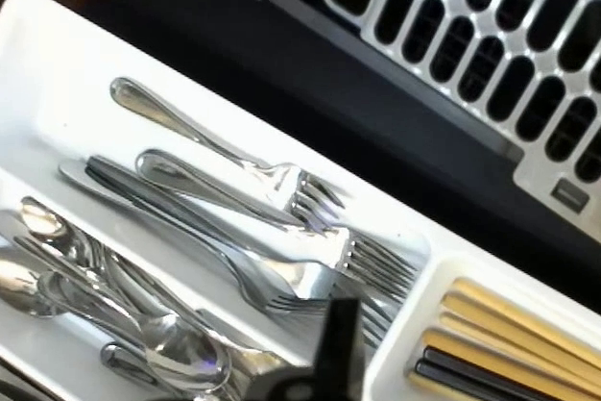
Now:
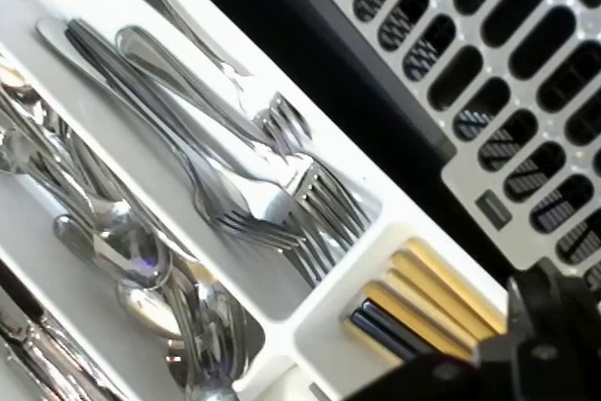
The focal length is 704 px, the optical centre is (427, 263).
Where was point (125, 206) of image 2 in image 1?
[172, 317]
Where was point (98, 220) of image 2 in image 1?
[147, 337]
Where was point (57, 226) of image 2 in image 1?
[104, 356]
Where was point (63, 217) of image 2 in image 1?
[110, 346]
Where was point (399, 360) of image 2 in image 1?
[473, 398]
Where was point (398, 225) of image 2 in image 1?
[448, 263]
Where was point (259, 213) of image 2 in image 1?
[305, 293]
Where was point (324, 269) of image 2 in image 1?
[383, 328]
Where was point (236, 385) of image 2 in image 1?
out of view
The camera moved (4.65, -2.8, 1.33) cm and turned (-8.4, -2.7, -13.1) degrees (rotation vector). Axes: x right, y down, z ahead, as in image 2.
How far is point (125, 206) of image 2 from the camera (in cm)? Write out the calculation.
Match in image 1: (172, 317)
Lens distortion: small
Without the rotation = (172, 317) rotated by (8.4, 2.7, 13.1) degrees = (214, 160)
Disparity in x = 214 - 125 = 89 px
Pixels from centre = 214 - 427 = -213 px
Depth = (focal length · move right - pixels from centre · move ahead) / disparity = (704 · 4.65 - (-213) · 1.33) / 89 = (3273.6 - (-283.29)) / 89 = 3556.89 / 89 = 40.0 cm
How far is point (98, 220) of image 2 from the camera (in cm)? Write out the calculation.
Match in image 1: (147, 337)
Lens distortion: small
Without the rotation = (147, 337) rotated by (8.4, 2.7, 13.1) degrees = (186, 173)
Disparity in x = 186 - 98 = 88 px
Pixels from centre = 186 - 427 = -241 px
Depth = (focal length · move right - pixels from centre · move ahead) / disparity = (704 · 4.65 - (-241) · 1.33) / 88 = (3273.6 - (-320.53)) / 88 = 3594.13 / 88 = 40.8 cm
